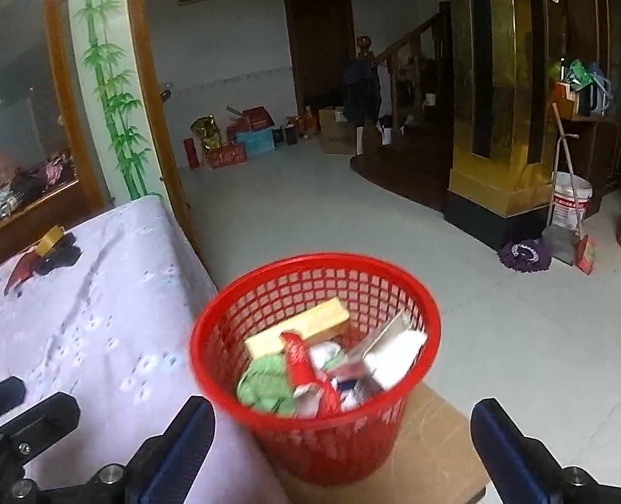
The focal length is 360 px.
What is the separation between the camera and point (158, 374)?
11.14 inches

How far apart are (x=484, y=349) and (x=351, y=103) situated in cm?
237.9

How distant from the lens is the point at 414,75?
2788mm

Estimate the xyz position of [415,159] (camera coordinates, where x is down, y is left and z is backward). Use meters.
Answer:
(-0.729, -0.788, -2.592)

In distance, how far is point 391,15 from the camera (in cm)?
428.4

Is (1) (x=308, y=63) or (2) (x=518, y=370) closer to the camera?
(2) (x=518, y=370)

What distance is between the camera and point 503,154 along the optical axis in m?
1.543

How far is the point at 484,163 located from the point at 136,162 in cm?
161.4

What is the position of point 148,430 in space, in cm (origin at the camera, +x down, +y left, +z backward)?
(13.4, 13.1, -23.2)

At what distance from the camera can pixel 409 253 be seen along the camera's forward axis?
1846 millimetres

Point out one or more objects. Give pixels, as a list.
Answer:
- red mesh basket [317,426]
- yellow box [303,329]

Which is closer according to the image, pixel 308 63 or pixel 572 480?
pixel 572 480

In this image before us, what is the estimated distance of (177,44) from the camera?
3596 millimetres

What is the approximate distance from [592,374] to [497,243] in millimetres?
914

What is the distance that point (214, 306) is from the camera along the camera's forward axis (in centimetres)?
31.9

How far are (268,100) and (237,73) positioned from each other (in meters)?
0.570

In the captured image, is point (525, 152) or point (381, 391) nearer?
point (381, 391)

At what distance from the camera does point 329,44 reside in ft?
14.129
